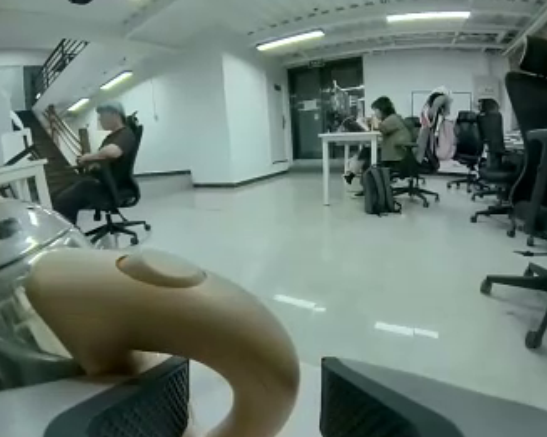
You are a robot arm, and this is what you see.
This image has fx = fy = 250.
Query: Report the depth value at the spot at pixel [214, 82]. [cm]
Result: I'd say 402.7 cm.
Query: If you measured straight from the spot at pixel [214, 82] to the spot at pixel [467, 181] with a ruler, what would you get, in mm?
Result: I get 4330 mm.
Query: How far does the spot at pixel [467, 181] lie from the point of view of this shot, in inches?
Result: Roughly 133.6 in from the viewpoint.
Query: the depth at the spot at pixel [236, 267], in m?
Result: About 1.426 m.
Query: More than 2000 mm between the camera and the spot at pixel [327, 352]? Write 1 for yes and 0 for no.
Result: 0
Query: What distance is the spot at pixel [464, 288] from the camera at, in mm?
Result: That's 1044 mm.
